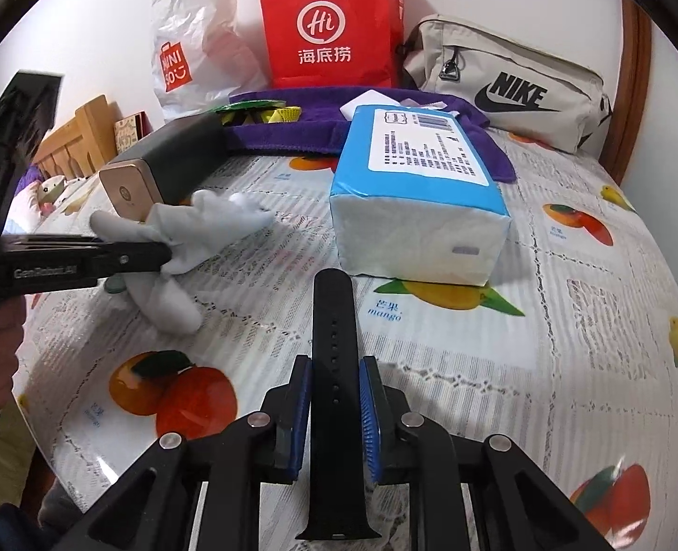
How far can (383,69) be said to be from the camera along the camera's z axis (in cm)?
38.5

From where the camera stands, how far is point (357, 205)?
132mm

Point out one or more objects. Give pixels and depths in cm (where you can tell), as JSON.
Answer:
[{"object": "fruit-printed tablecloth", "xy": [564, 347], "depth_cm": 12.4}, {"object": "beige Nike pouch", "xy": [508, 83], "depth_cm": 31.0}, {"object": "white plastic shopping bag", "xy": [188, 55]}, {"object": "red paper bag", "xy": [329, 27]}, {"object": "blue tissue pack", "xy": [416, 205], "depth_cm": 12.6}, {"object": "black perforated watch strap", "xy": [333, 347], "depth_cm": 13.0}]

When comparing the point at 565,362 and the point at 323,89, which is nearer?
the point at 565,362

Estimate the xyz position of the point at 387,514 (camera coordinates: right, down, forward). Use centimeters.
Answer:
(2.0, 9.3, 8.4)

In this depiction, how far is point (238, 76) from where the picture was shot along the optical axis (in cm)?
42.5

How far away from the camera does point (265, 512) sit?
0.084 meters

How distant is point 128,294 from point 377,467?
194 mm

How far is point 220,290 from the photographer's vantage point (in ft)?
0.538

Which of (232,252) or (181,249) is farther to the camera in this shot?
(232,252)

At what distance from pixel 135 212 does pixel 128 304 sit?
0.385 ft

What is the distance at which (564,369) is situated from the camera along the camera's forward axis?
11.5cm

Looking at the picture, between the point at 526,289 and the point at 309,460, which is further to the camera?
the point at 526,289

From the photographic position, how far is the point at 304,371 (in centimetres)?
10.4

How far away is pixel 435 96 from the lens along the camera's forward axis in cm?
36.5

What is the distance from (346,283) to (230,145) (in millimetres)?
235

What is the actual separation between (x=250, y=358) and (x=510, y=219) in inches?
5.65

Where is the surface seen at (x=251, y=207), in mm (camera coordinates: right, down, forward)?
(-59, -47, 187)
